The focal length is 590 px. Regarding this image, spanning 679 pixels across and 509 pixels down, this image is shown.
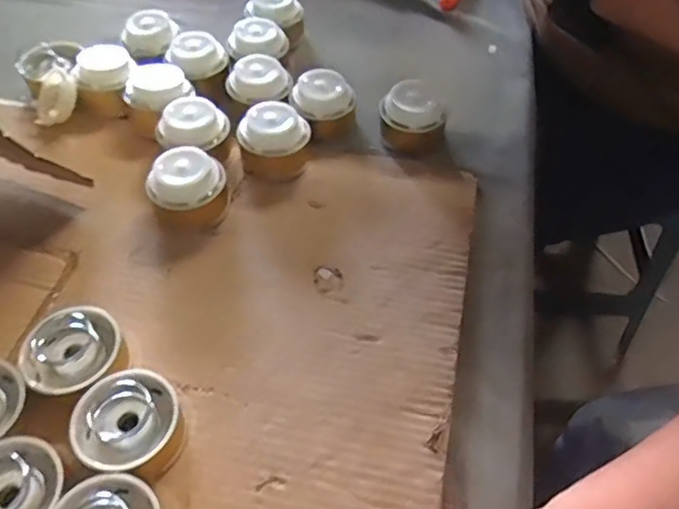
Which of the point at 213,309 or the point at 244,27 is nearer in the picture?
the point at 213,309

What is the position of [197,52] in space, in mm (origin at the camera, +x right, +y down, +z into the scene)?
(-145, -207, 611)

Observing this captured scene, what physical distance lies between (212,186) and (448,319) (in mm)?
229

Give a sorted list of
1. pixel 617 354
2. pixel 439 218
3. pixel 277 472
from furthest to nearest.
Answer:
pixel 617 354, pixel 439 218, pixel 277 472

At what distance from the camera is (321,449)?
410 mm

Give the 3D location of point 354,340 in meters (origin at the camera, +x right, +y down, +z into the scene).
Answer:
(0.012, 0.068, 0.463)

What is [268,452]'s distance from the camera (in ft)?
1.341

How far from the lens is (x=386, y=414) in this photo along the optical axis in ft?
1.390

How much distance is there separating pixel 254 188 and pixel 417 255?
168 mm

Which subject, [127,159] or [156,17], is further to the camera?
[156,17]

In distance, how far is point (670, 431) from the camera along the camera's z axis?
341 mm

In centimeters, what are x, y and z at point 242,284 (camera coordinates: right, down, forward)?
(-8.1, 2.5, 49.4)

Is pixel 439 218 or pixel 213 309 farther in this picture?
pixel 439 218

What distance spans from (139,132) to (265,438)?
34.1 centimetres

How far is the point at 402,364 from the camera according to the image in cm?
44.7

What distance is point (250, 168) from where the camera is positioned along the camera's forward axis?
0.570 meters

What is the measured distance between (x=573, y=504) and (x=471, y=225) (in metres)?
0.266

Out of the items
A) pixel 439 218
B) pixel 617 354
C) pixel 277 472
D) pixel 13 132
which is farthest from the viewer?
pixel 617 354

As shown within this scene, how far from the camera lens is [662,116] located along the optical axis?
22.95 inches

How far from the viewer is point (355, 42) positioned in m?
0.719

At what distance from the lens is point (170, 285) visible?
1.619 ft

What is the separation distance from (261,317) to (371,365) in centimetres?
9.8

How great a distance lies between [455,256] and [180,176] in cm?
24.3
